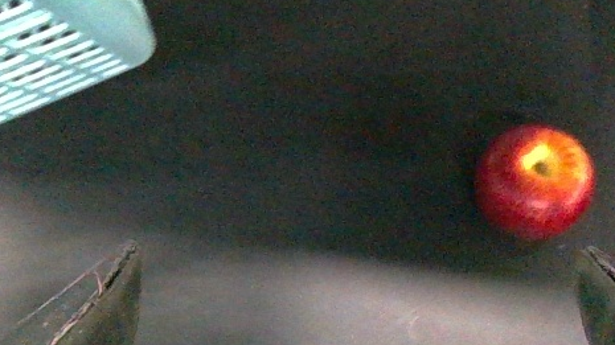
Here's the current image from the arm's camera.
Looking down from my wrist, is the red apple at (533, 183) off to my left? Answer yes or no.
no
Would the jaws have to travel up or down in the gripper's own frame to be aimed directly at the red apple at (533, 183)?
down
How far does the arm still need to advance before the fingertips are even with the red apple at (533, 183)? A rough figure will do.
23 centimeters
